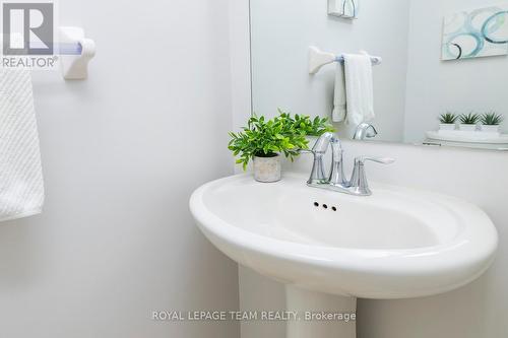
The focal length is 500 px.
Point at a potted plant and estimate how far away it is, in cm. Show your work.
Position in the image: (273, 142)
Endpoints: (237, 159), (327, 120)
Size in the image = √((327 - 237)² + (159 - 120)²) = 98 px
Real size ≈ 23.0 cm
Distance = focal length · real size / size in the image = 500 · 23.0 / 98 = 117.3 cm
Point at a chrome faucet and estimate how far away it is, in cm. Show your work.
Position in the image: (337, 169)
Endpoints: (304, 151), (371, 191)
Size in the image = √((371 - 304)² + (191 - 151)²) = 78 px
Real size ≈ 16.8 cm
Distance = focal length · real size / size in the image = 500 · 16.8 / 78 = 107.7 cm
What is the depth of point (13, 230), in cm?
97.2
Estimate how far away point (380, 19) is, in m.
1.070
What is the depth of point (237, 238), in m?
0.822
